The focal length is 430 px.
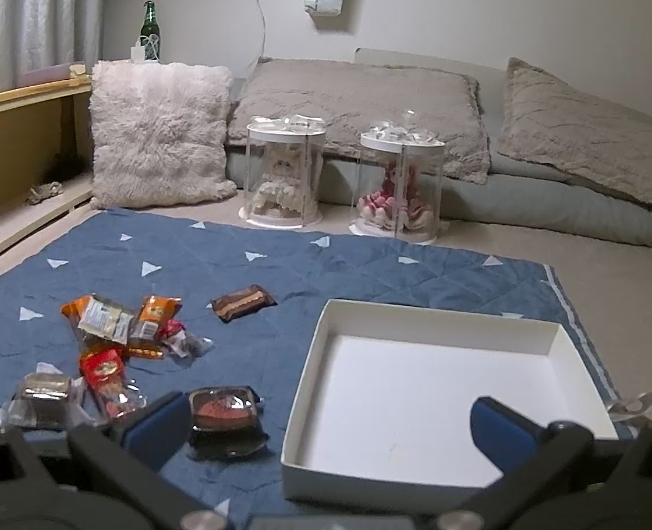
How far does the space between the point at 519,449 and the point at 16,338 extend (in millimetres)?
596

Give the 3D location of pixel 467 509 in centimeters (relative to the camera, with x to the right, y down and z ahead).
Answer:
(2.2, 3.8, 5.7)

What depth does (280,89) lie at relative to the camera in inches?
45.23

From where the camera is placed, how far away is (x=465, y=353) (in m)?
0.54

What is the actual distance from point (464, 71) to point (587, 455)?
1439 millimetres

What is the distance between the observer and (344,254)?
79.6 cm

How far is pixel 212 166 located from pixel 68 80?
434 mm

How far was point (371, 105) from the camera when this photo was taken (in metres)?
1.12

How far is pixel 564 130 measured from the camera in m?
1.05

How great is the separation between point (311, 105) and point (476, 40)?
2.085ft

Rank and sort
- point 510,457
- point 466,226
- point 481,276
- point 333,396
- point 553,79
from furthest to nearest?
1. point 553,79
2. point 466,226
3. point 481,276
4. point 333,396
5. point 510,457

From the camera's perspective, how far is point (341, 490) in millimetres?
314

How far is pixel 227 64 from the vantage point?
137.9cm

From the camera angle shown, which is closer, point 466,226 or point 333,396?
point 333,396

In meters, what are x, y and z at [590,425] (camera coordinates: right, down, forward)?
(0.293, 0.172, 0.389)

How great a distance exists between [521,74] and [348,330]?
1134 millimetres

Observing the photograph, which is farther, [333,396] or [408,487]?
[333,396]

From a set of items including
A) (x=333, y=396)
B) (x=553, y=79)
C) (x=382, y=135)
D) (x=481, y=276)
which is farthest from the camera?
(x=553, y=79)

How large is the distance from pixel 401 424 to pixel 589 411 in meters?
0.22

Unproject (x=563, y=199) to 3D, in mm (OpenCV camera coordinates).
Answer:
(646, -191, 1046)

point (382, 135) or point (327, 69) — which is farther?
point (327, 69)

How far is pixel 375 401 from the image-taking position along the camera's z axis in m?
0.46

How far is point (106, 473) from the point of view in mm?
65
